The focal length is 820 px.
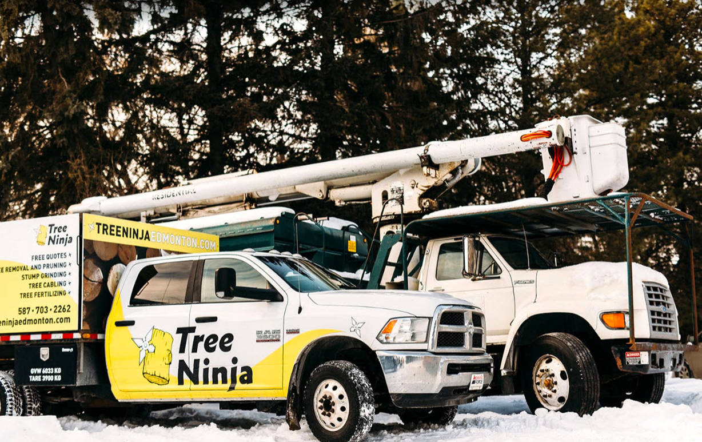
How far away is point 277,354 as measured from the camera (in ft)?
27.3

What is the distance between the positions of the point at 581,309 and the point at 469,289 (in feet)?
5.00

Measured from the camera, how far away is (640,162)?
981 inches

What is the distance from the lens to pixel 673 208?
35.2ft

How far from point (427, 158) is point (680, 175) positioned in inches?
570

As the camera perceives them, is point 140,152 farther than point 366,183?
Yes

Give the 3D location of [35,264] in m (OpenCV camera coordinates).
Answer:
(-3.88, 0.53, 10.04)

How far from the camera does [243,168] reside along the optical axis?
24266 millimetres

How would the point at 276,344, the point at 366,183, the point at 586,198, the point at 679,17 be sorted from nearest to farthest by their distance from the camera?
the point at 276,344 < the point at 586,198 < the point at 366,183 < the point at 679,17

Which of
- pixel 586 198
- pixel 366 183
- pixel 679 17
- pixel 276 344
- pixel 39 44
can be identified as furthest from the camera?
pixel 679 17

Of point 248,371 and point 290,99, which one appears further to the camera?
point 290,99

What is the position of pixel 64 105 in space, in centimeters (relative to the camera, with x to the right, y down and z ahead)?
(-705, -284, 2011)

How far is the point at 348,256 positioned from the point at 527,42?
508 inches

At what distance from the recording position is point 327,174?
45.0 feet

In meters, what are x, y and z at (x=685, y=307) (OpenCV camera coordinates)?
(10.23, 2.66, 25.05)

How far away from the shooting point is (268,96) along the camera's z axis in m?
23.3

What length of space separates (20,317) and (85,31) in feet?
41.0

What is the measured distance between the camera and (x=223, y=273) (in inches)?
323

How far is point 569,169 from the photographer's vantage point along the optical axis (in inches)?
433

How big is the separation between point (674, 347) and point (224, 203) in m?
8.42

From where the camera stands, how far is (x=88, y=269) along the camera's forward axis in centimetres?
970

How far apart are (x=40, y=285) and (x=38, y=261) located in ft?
1.02

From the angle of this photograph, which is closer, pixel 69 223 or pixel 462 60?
pixel 69 223
